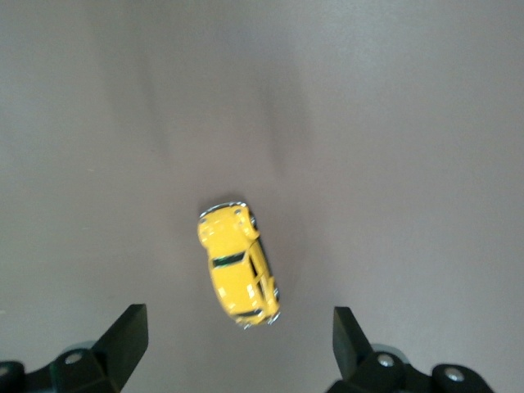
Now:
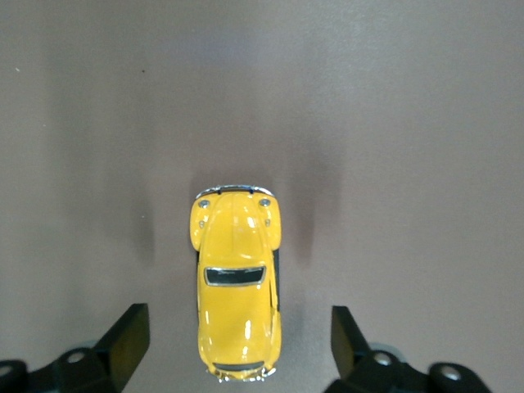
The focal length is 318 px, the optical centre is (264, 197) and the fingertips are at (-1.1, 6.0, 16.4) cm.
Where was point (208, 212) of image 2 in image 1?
[207, 225]
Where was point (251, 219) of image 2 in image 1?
[231, 223]
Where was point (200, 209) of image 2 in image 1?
[202, 224]
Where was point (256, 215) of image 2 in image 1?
[233, 221]
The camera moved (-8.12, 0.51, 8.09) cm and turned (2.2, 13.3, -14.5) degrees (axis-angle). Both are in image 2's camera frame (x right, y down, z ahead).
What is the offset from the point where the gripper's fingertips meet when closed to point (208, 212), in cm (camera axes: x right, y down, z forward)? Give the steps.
Same point in image 1: (207, 225)
Lens distortion: small
Without the rotation = (207, 225) rotated by (-2.2, -13.3, 14.5) degrees = (119, 214)
Shift in x = 119 - 208 = -89 px
Pixels from centre = 119 - 264 = -145 px
Depth = (focal length * move right - pixels from centre * move ahead) / shift = (318 * (-8.12) - (-145) * 8.09) / (-89) = (-2582.16 - (-1173.05)) / (-89) = -1409.11 / (-89) = 15.8 cm
Right of the camera = (x - centre x) * depth / focal length = (208 - 264) * 15.8 / 318 = -2.8 cm
Down from the camera = (y - centre y) * depth / focal length = (212 - 197) * 15.8 / 318 = 0.7 cm
From the fingertips = (right, down, depth) - fingertips = (-2.8, 0.7, 15.8) - (-1.1, 6.0, 16.4) = (-1.7, -5.3, -0.6) cm
Is that point where the fingertips would close? no
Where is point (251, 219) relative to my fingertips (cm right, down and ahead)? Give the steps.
Same point in image 1: (231, 223)
Lens distortion: small
Without the rotation = (231, 223) rotated by (-2.2, -13.3, 14.5) degrees = (146, 218)
Shift in x = 146 - 251 = -105 px
Pixels from centre = 146 - 264 = -118 px
Depth = (focal length * move right - pixels from centre * move ahead) / shift = (318 * (-8.12) - (-118) * 8.09) / (-105) = (-2582.16 - (-954.62)) / (-105) = -1627.54 / (-105) = 15.5 cm
Right of the camera = (x - centre x) * depth / focal length = (251 - 264) * 15.5 / 318 = -0.6 cm
Down from the camera = (y - centre y) * depth / focal length = (219 - 197) * 15.5 / 318 = 1.1 cm
From the fingertips = (right, down, depth) - fingertips = (-0.6, 1.1, 15.5) - (-1.1, 6.0, 16.4) = (0.5, -4.9, -0.9) cm
Is that point where the fingertips would close? no
